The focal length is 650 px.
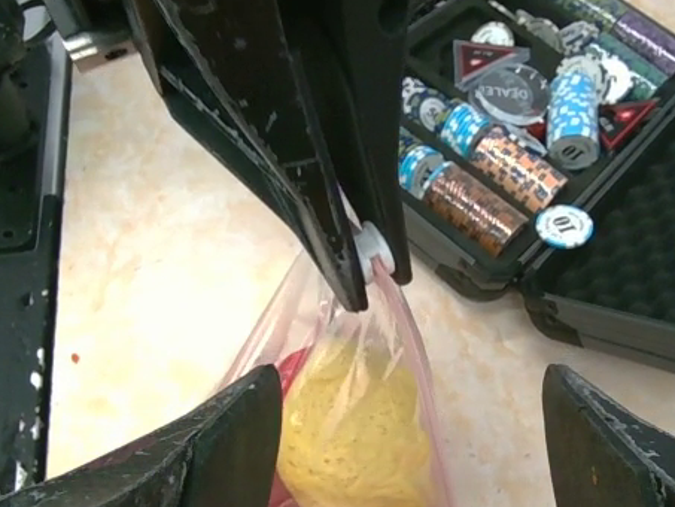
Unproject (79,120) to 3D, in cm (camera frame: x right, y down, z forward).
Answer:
(-20.2, -10.5, 55.4)

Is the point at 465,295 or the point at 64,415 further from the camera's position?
the point at 465,295

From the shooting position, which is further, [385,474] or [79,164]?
[79,164]

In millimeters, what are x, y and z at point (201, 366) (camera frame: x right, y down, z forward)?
(-90, 77, 450)

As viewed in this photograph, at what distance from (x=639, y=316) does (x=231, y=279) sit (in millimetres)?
284

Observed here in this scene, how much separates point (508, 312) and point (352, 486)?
0.27 m

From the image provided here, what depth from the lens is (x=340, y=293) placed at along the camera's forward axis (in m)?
0.18

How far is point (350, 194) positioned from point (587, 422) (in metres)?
0.09

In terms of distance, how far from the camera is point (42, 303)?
0.47 m

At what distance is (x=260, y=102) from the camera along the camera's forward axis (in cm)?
13.4

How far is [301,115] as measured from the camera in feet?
0.46

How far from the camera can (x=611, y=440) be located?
93 millimetres

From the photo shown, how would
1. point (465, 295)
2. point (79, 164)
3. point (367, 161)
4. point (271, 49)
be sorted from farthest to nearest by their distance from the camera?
point (79, 164), point (465, 295), point (367, 161), point (271, 49)

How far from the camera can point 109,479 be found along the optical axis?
0.283 feet

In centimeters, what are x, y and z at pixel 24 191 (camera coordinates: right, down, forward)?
(-22.3, -4.4, 50.4)

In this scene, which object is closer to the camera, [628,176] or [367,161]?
[367,161]

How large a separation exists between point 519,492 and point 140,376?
0.864ft

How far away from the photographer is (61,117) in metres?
0.55

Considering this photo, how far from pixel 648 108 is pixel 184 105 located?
1.427ft

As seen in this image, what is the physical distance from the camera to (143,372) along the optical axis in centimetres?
44.6

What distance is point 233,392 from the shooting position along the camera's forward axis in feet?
0.41

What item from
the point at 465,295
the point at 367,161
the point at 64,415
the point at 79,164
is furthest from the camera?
the point at 79,164

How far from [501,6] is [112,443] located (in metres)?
0.46
